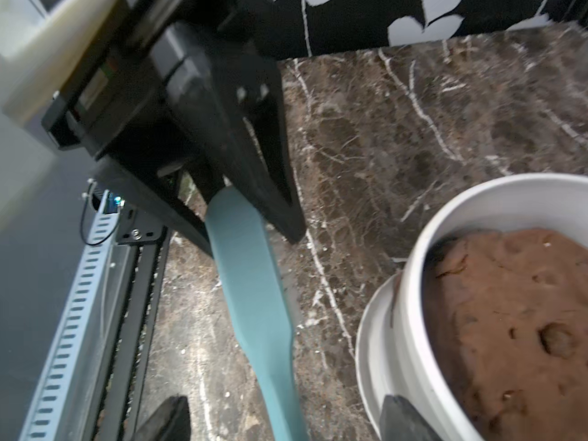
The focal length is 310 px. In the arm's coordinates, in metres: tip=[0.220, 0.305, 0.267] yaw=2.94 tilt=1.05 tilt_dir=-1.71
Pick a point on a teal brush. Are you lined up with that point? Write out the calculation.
Teal brush: at (235, 222)
Spot straight below the gripper: (290, 416)
Error right in the picture ≈ -0.025 m
Error up in the picture ≈ 0.073 m
Picture right, in the arm's axes = (cos(yaw), sin(yaw)) = (cos(2.94), sin(2.94)) = (-0.980, 0.200)
Picture up, in the arm's axes = (-sin(yaw), cos(yaw)) = (-0.200, -0.980)
Move = error right * picture right + error up * picture up = -0.025 * (-0.980, 0.200) + 0.073 * (-0.200, -0.980) = (0.010, -0.077) m
Target = tip + move = (0.220, 0.305) + (0.010, -0.077) = (0.230, 0.228) m
Distance to move = sqrt(0.010^2 + (-0.077)^2) = 0.078 m
Lined up (within 0.02 m)? 0.078 >= 0.02, so no
